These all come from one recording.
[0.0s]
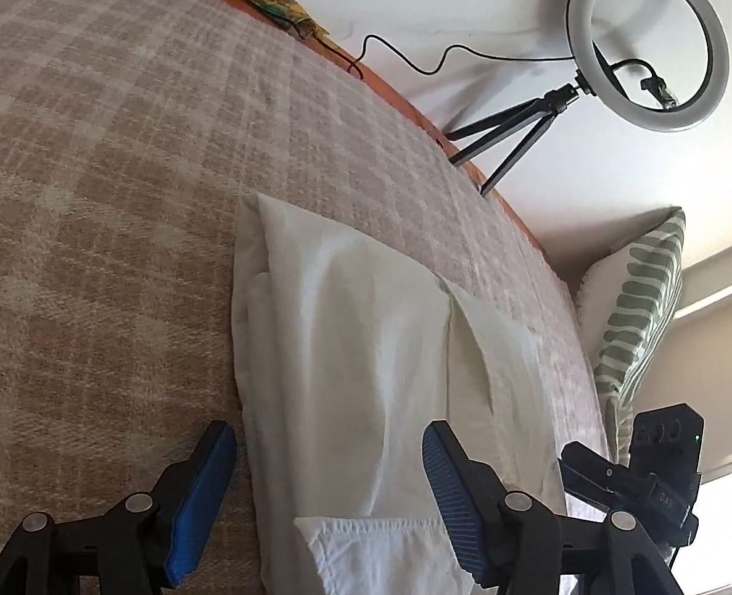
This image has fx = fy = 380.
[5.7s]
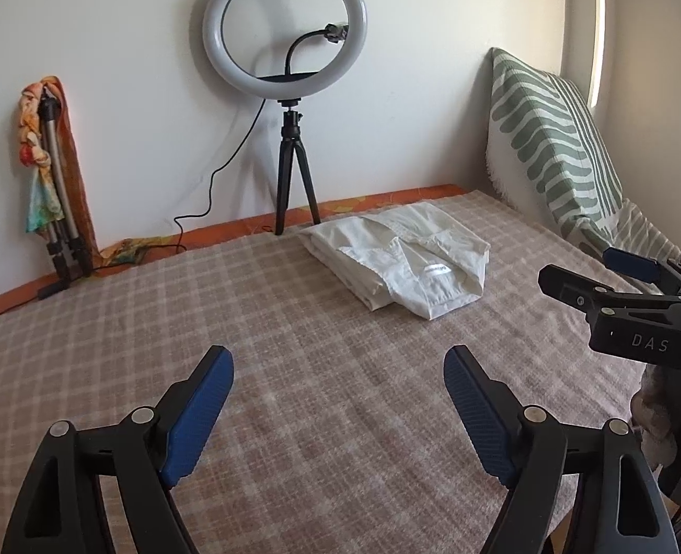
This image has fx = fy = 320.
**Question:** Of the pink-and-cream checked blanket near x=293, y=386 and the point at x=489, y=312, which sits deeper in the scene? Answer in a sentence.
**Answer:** Comparing how far the pink-and-cream checked blanket near x=293, y=386 and the point at x=489, y=312 are from the camera, the farther is the point at x=489, y=312.

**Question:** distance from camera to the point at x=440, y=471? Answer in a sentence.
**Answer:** The point at x=440, y=471 has a depth from the camera of 23.1 centimeters.

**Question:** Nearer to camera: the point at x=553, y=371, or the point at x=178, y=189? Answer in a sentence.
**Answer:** From the camera's viewpoint, the closer of the point at x=553, y=371 and the point at x=178, y=189 is the point at x=553, y=371.

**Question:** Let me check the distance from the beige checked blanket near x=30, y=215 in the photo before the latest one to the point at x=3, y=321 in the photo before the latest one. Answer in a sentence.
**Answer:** distance from the beige checked blanket near x=30, y=215 in the photo before the latest one to the point at x=3, y=321 in the photo before the latest one is roughly 4.1 centimeters

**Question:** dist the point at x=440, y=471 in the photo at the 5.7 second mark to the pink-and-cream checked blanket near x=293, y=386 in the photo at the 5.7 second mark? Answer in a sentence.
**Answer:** Measured point to point, the point at x=440, y=471 in the photo at the 5.7 second mark and the pink-and-cream checked blanket near x=293, y=386 in the photo at the 5.7 second mark are 16.2 centimeters apart.

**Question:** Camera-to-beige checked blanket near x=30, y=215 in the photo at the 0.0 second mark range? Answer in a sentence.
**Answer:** The beige checked blanket near x=30, y=215 in the photo at the 0.0 second mark appears at a camera distance of 9.2 centimeters.

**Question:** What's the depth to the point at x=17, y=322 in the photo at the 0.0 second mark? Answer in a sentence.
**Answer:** In camera coordinates, the point at x=17, y=322 in the photo at the 0.0 second mark has a depth of 8.0 centimeters.

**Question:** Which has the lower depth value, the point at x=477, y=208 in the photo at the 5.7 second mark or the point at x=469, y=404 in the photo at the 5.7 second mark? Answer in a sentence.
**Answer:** The point at x=477, y=208 in the photo at the 5.7 second mark and the point at x=469, y=404 in the photo at the 5.7 second mark differ in depth, and the closer of them is the point at x=469, y=404 in the photo at the 5.7 second mark.

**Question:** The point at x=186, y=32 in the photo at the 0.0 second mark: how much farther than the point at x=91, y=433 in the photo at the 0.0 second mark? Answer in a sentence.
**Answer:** The depth gap between the point at x=91, y=433 in the photo at the 0.0 second mark and the farther point at x=186, y=32 in the photo at the 0.0 second mark is 10.0 centimeters.

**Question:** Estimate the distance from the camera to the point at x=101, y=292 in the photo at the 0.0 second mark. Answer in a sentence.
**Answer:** The distance from the camera to the point at x=101, y=292 in the photo at the 0.0 second mark is 10.6 centimeters.

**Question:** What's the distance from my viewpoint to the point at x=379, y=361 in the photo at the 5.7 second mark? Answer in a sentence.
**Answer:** The distance between the lens and the point at x=379, y=361 in the photo at the 5.7 second mark is 33.2 centimeters.

